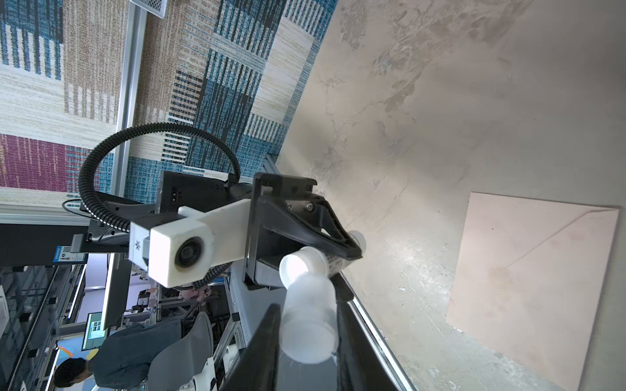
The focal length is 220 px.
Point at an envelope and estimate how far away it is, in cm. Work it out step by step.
Location: (529, 277)
Opposite edges: (513, 359), (545, 200)
Apparent size = sqrt((545 - 513)^2 + (359 - 200)^2) = 162 px
Real size ≈ 16.2 cm
Depth = focal length * real size / apparent size = 220 * 16.2 / 162 = 22.0 cm
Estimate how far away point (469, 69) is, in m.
0.298
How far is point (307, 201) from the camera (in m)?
0.197
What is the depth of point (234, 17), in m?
0.537
